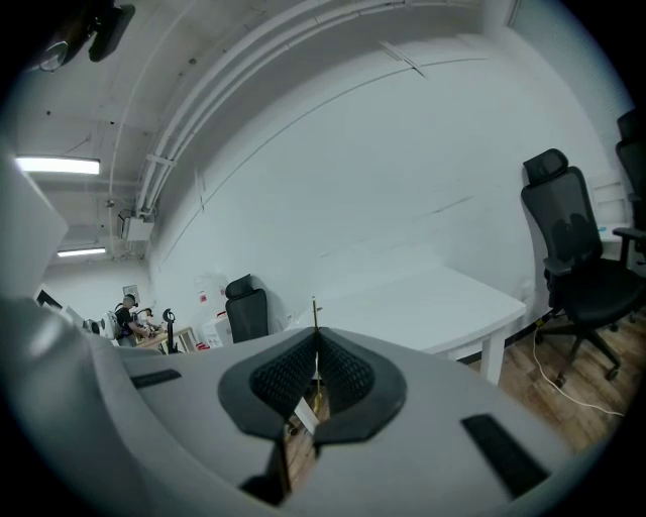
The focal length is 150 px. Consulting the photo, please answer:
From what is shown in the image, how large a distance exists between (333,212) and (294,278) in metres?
0.547

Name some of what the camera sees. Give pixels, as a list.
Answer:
- thin gold spoon [315,316]

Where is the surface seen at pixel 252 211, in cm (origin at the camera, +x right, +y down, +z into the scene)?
(-58.5, -36.3, 120.4)

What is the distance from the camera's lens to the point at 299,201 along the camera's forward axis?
102.9cm

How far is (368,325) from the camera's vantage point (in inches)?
19.92

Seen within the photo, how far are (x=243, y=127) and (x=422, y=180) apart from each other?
169.9 cm

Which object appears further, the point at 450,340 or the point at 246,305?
the point at 246,305

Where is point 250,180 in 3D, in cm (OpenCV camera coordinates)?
(-62.0, -64.7, 118.6)

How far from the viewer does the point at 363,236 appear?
89.2 cm

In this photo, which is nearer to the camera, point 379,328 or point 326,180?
point 379,328

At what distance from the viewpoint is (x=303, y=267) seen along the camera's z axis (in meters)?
1.067

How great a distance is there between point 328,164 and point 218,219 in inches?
49.24

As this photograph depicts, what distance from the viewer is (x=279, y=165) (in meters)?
1.066

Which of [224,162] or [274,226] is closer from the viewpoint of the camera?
[274,226]

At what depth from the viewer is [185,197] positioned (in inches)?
67.79

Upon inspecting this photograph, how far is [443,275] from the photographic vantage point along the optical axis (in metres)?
0.620

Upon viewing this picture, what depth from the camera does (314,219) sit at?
1001 mm

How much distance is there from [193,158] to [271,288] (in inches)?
89.02
